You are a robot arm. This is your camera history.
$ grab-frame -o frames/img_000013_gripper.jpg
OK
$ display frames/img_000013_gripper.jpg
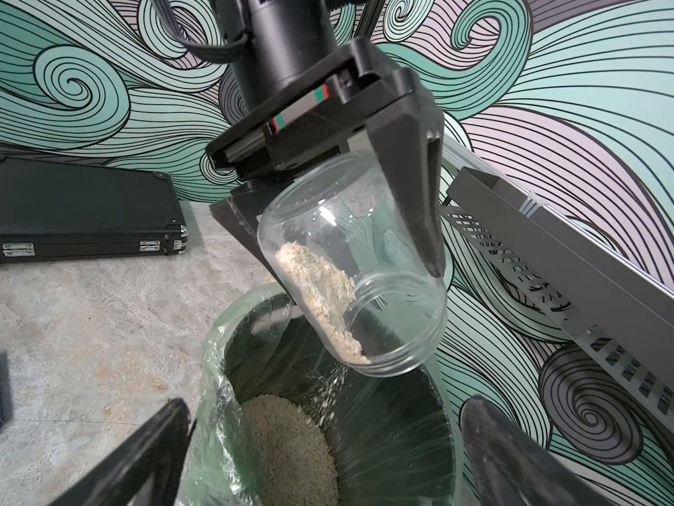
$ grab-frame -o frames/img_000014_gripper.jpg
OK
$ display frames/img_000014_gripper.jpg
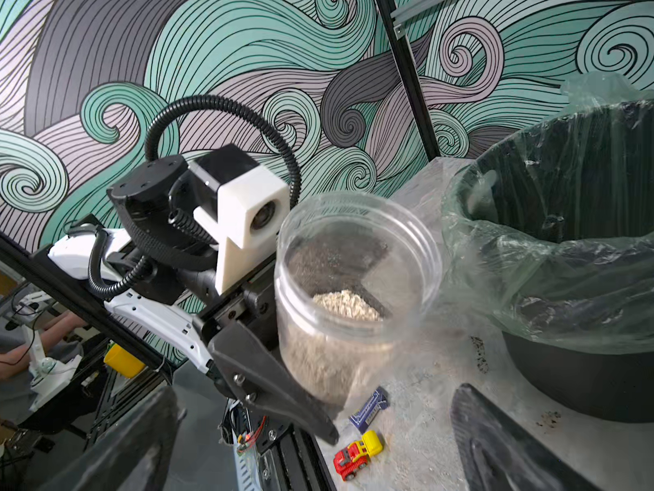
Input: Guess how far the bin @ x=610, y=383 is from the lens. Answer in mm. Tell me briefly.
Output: About 283 millimeters from the camera.
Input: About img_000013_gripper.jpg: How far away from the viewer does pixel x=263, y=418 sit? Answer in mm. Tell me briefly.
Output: Around 381 millimeters.
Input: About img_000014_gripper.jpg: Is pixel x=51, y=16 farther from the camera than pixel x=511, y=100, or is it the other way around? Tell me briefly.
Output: My answer is pixel x=511, y=100.
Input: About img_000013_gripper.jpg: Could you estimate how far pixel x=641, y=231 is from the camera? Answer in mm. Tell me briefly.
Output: About 362 millimeters.
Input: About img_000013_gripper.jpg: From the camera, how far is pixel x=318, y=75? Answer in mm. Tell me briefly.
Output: About 115 millimeters.
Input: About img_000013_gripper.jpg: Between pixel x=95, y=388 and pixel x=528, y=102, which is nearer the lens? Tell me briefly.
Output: pixel x=95, y=388
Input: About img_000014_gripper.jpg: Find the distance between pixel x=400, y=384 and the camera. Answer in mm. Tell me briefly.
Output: Looks like 443 millimeters.
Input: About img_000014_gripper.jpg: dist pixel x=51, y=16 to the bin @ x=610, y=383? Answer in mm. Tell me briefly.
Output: Around 949 millimeters.
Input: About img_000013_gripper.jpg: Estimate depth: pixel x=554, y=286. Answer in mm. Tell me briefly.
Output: Estimated at 294 millimeters.
